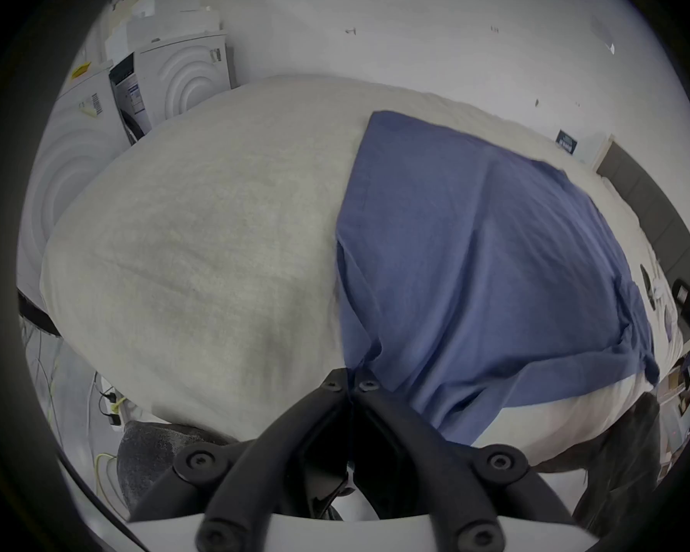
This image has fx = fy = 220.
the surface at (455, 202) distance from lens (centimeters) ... 22.5
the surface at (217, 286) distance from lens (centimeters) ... 14.3
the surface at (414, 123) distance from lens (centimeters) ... 31.9
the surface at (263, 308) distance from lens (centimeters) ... 13.9
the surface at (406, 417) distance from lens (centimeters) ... 6.9
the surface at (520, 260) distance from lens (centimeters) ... 19.1
